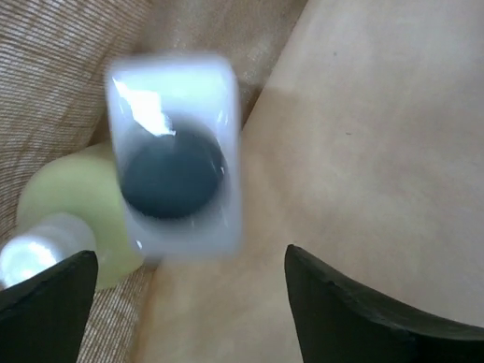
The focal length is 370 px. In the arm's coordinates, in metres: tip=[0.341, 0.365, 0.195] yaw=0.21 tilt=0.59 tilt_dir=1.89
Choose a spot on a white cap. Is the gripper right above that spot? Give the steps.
White cap: pixel (62, 234)
Spot straight below the gripper: (190, 256)
Offset right in the picture ≈ -0.051 m
Offset up in the picture ≈ 0.010 m
Picture right, in the arm's axes = (cos(yaw), sin(yaw)) = (cos(0.21), sin(0.21)) = (0.978, 0.208)
Picture up, in the arm's axes = (-sin(yaw), cos(yaw)) = (-0.208, 0.978)
Move = offset right * picture right + offset up * picture up = -0.051 * (0.978, 0.208) + 0.010 * (-0.208, 0.978) = (-0.052, -0.001) m
Goal = tip + move = (0.341, 0.365) + (-0.052, -0.001) = (0.289, 0.364) m
Distance to move = sqrt((-0.052)^2 + (-0.001)^2) = 0.052 m
Lined up (within 0.02 m)? 0.052 >= 0.02, so no
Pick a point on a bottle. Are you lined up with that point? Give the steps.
Bottle: pixel (69, 208)
Spot straight below the gripper: (190, 256)
Offset right in the picture ≈ -0.058 m
Offset up in the picture ≈ 0.013 m
Picture right, in the arm's axes = (cos(yaw), sin(yaw)) = (cos(0.21), sin(0.21)) = (0.978, 0.208)
Picture up, in the arm's axes = (-sin(yaw), cos(yaw)) = (-0.208, 0.978)
Move = offset right * picture right + offset up * picture up = -0.058 * (0.978, 0.208) + 0.013 * (-0.208, 0.978) = (-0.059, 0.001) m
Goal = tip + move = (0.341, 0.365) + (-0.059, 0.001) = (0.282, 0.366) m
Distance to move = sqrt((-0.059)^2 + 0.001^2) = 0.059 m
Lined up (within 0.02 m)? 0.059 >= 0.02, so no
